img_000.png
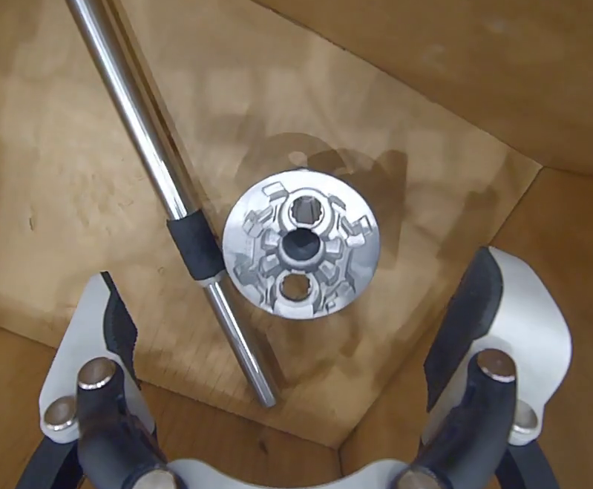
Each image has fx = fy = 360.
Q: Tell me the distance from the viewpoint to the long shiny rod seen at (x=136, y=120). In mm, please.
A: 153 mm.
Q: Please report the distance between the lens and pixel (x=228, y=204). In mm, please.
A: 179 mm.
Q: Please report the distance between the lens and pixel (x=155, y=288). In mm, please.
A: 198 mm.
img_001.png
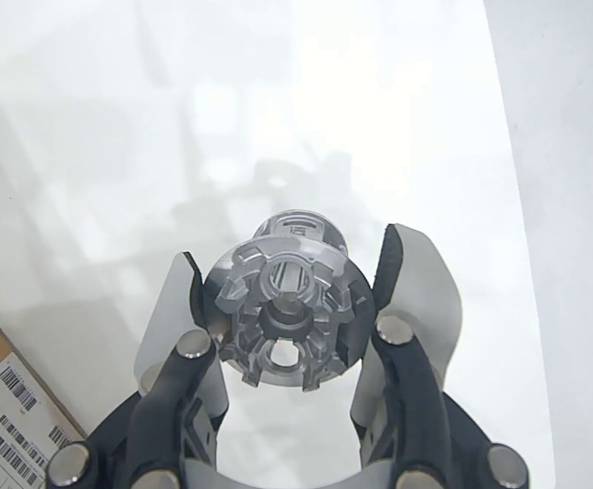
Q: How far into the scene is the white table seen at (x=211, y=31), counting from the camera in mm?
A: 156 mm.
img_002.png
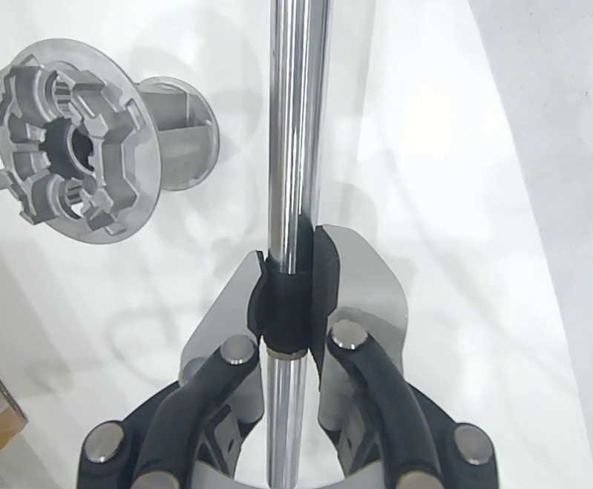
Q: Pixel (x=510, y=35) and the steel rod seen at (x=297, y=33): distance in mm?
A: 654 mm.
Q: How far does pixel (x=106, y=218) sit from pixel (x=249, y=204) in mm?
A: 61 mm.
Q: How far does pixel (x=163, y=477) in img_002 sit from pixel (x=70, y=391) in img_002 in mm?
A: 223 mm.
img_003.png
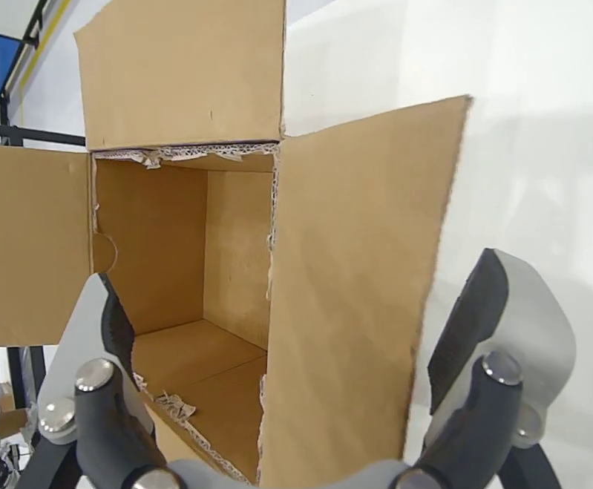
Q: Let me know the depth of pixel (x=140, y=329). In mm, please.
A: 477 mm.
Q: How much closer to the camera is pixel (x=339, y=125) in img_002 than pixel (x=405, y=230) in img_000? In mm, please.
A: 50 mm.
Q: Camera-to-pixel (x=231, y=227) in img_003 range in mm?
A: 475 mm.
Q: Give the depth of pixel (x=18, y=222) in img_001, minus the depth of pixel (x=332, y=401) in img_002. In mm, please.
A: 113 mm.
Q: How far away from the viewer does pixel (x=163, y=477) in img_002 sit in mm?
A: 59 mm.
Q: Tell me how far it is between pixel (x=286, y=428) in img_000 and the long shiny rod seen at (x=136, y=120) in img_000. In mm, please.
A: 204 mm.
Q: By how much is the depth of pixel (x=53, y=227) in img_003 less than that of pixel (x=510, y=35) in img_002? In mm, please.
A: 128 mm.
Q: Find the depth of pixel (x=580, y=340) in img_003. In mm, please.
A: 236 mm.
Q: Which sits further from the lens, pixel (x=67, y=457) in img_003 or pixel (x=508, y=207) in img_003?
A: Pixel (x=508, y=207) in img_003.
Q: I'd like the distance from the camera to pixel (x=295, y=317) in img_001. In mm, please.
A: 105 mm.
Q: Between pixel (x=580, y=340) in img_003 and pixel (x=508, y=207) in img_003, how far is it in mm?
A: 103 mm.
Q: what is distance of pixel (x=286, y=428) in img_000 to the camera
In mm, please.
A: 239 mm.
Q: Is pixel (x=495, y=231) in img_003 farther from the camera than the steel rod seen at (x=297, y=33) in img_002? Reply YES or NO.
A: YES.
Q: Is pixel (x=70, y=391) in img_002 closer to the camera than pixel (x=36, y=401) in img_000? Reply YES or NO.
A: NO.
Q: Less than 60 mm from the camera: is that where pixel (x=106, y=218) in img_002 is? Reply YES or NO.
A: NO.
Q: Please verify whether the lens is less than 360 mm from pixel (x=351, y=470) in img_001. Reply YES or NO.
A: YES.
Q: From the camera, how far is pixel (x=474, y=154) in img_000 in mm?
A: 170 mm.
